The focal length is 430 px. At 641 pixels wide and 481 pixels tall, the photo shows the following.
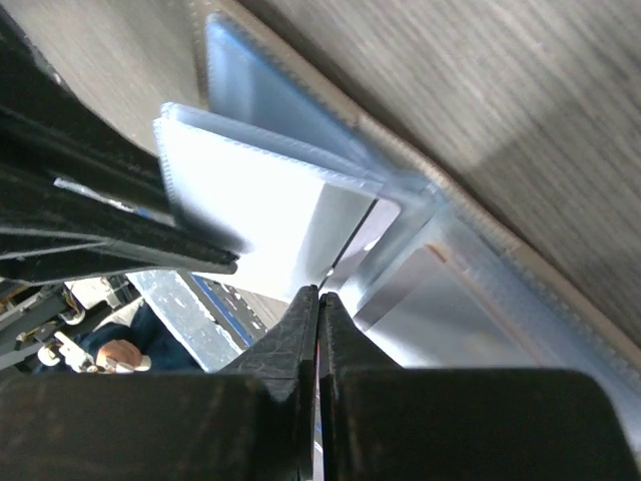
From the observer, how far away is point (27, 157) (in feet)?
0.41

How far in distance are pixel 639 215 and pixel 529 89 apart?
1.09 inches

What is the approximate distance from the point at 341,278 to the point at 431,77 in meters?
0.07

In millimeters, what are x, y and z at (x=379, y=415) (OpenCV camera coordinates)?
(4, 13, 32)

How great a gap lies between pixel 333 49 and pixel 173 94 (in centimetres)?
10.2

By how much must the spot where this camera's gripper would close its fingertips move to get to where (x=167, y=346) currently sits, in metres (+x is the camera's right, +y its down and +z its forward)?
(-0.411, 0.265, 1.021)

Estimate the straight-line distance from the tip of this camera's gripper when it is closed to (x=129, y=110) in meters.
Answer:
0.16

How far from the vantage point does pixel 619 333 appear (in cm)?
8.6

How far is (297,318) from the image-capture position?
0.11 meters

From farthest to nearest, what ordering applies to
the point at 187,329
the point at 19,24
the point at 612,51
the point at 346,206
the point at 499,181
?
the point at 187,329, the point at 19,24, the point at 346,206, the point at 499,181, the point at 612,51

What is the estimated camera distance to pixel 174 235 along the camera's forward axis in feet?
0.42

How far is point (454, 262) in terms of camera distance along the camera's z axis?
103 mm

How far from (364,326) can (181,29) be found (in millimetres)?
113

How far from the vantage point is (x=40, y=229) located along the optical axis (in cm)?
11.0

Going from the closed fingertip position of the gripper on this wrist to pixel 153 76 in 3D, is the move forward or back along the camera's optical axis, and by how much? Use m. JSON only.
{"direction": "forward", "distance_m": 0.032}

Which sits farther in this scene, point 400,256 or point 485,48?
point 400,256

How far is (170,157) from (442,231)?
70 millimetres

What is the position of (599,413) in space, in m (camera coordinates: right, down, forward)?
(0.021, 0.013, 0.032)

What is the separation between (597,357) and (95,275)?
149mm

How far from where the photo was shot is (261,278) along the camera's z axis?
0.510ft

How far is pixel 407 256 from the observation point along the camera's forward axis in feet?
0.37

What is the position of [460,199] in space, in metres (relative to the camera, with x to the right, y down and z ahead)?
(0.031, -0.009, 0.095)

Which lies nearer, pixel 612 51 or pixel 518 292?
pixel 612 51

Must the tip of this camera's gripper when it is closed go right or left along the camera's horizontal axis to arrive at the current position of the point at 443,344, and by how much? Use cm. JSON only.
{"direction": "right", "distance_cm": 3.5}

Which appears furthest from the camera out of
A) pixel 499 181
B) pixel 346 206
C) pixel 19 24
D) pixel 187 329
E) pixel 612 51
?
pixel 187 329

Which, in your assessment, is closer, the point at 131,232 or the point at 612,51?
the point at 612,51

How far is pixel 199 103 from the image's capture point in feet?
0.54
